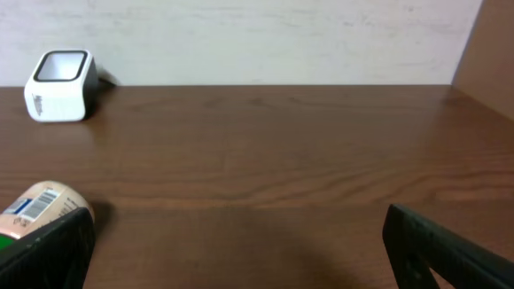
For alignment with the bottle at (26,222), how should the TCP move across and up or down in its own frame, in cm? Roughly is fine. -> It's 16 cm left and 8 cm down in the gripper's frame.
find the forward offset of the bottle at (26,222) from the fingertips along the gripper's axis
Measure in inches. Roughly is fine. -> Approximately 4 in.
